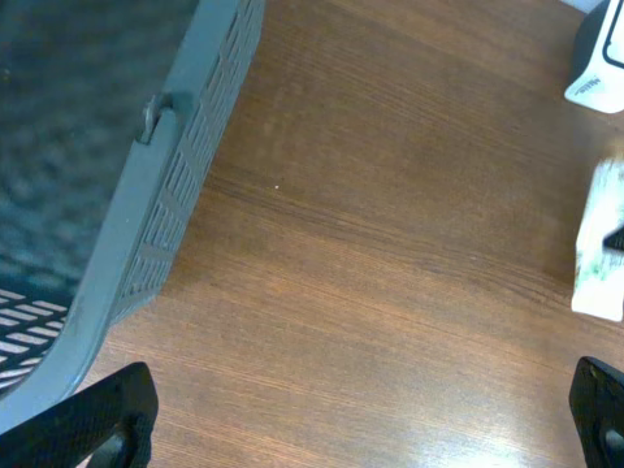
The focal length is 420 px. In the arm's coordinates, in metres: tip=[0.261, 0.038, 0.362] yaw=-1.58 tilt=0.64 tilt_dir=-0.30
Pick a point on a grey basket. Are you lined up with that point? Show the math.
Grey basket: at (74, 199)
Going straight down, the gripper lands at: (292, 316)
Offset right in the image ≈ -0.224 m
Offset up in the image ≈ 0.117 m
Image right, in the arm's axes = (cos(yaw), sin(yaw)) = (cos(-1.58), sin(-1.58)) = (-0.009, -1.000)
Image up, in the arm's axes = (-sin(yaw), cos(yaw)) = (1.000, -0.009)
Move = offset right × image right + offset up × image up = -0.224 × (-0.009, -1.000) + 0.117 × (1.000, -0.009) = (0.119, 0.223) m
Goal = tip + move = (0.261, 0.038) + (0.119, 0.223) = (0.380, 0.261) m
Distance to move = √(0.119² + 0.223²) = 0.253 m
Lined up (within 0.02 m)? 0.253 ≥ 0.02, so no
